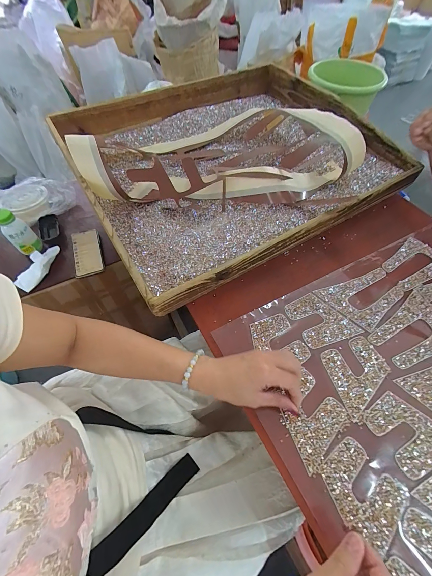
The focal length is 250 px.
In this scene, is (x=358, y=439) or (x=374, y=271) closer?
(x=358, y=439)

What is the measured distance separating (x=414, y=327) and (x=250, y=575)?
459 mm

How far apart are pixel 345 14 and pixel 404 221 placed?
1.495 m

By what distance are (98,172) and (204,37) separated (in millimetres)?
1333

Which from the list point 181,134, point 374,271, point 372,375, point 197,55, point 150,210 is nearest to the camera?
point 372,375

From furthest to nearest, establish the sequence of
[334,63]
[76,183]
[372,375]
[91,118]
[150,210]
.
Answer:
1. [334,63]
2. [76,183]
3. [91,118]
4. [150,210]
5. [372,375]

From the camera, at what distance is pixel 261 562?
36.9cm

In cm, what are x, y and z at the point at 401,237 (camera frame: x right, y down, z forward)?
(40.0, -10.9, 55.1)

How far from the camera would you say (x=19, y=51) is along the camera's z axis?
1116 mm

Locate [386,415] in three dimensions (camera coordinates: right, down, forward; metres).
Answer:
(0.243, 0.182, 0.360)

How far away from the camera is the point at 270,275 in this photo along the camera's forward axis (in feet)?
1.631

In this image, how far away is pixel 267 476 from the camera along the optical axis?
0.401 meters

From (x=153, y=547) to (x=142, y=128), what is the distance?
903 millimetres

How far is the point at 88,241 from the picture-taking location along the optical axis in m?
0.736

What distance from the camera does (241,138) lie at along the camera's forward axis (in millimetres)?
725

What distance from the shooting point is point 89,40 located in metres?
1.512

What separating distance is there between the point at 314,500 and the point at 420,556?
0.120 m

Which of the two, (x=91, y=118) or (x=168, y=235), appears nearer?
(x=168, y=235)

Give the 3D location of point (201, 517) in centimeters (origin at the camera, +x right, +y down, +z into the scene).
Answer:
(-2.2, 33.1, 36.2)

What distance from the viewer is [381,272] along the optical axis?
498 mm

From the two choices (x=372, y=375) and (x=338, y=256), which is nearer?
(x=372, y=375)

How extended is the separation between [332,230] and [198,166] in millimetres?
362

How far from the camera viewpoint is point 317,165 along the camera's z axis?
664 millimetres
